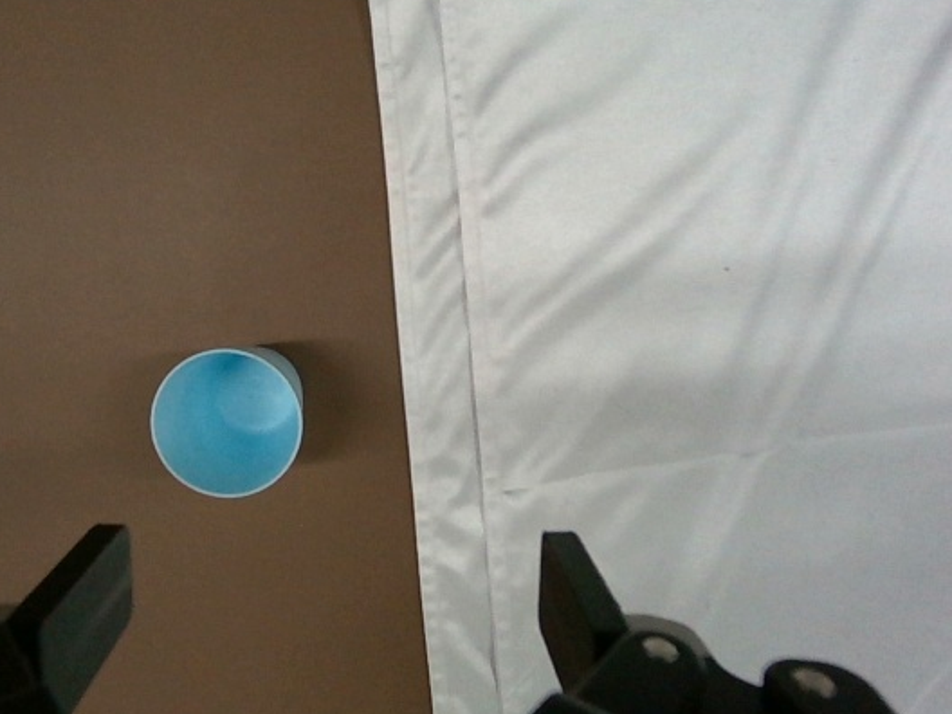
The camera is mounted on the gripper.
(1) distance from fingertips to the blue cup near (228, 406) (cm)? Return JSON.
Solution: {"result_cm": 28}
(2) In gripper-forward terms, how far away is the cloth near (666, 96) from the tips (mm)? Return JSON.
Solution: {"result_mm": 268}
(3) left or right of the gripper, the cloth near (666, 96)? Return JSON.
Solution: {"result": "right"}
